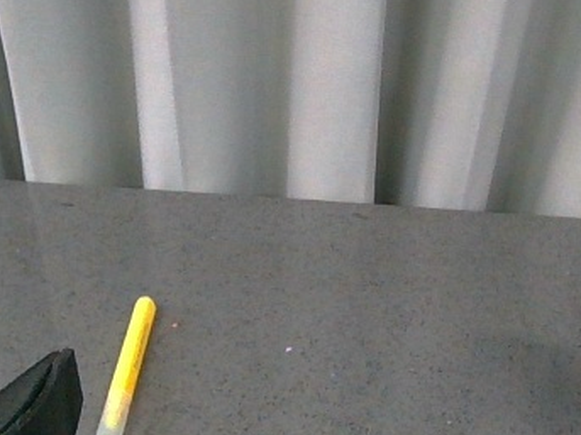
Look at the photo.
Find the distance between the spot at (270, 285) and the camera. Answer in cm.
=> 54.7 cm
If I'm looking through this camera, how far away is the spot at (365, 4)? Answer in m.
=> 0.570 m
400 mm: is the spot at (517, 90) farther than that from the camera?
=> yep
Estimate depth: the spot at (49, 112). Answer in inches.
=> 25.2 in
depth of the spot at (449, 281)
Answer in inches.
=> 22.2 in
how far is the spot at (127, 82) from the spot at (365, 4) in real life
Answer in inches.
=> 9.7 in
